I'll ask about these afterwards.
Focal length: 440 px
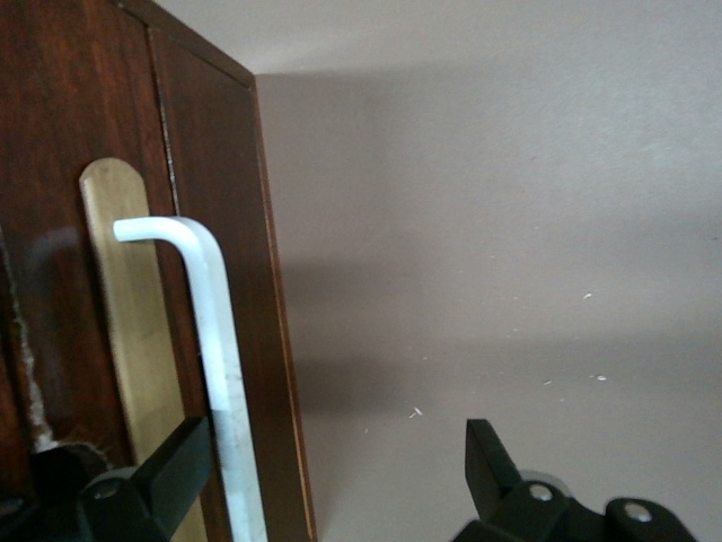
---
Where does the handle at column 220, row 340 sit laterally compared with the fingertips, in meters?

left 0.038 m

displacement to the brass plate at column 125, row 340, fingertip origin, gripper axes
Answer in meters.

left 0.070 m; up 0.042 m; back 0.014 m

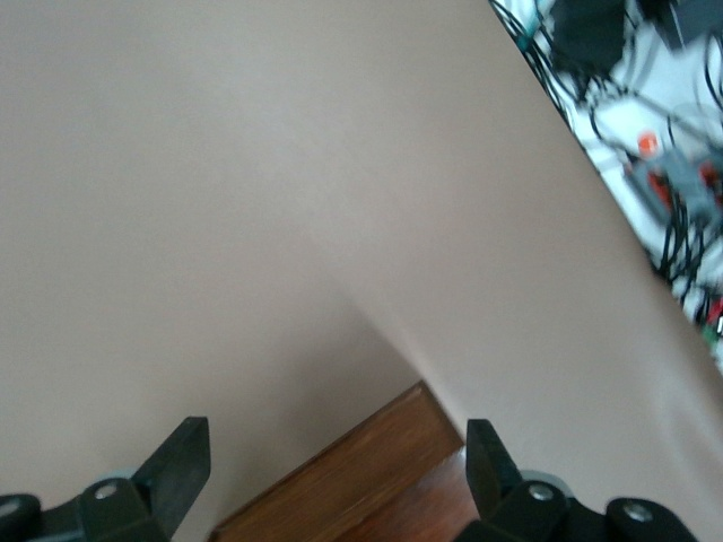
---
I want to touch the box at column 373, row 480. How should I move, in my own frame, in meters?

right 0.018 m; down 0.159 m; forward 0.247 m

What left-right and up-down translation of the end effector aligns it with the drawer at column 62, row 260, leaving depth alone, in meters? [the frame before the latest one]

left 0.079 m; up 0.070 m

